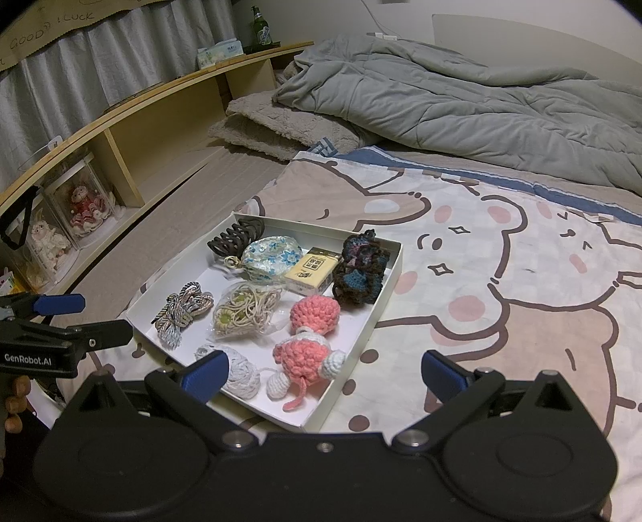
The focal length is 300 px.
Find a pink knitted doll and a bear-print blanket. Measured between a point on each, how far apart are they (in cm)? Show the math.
Pink knitted doll: pixel (306, 357), depth ≈ 28.5 cm
Bear-print blanket: pixel (518, 283), depth ≈ 35.8 cm
Gap in the image plane ≈ 29.6 cm
Depth gap = 35.8 - 28.5 = 7.3 cm
Straight-line distance = sqrt(gap in the image plane^2 + depth gap^2) = sqrt(29.6^2 + 7.3^2) = 30.5 cm
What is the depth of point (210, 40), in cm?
91.4
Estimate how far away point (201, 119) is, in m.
1.014
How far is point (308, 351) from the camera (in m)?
0.286
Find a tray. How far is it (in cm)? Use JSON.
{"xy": [199, 265], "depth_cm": 48.0}
